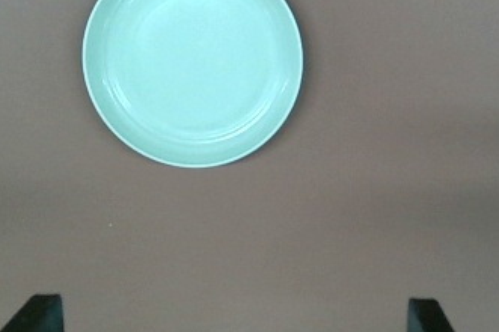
In the wrist camera image, pointing straight at the blue plate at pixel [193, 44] requires the gripper to move up.
The blue plate is positioned to the gripper's left.
In the pointing direction, the distance still to close between the jaws and the blue plate is 39.2 cm.
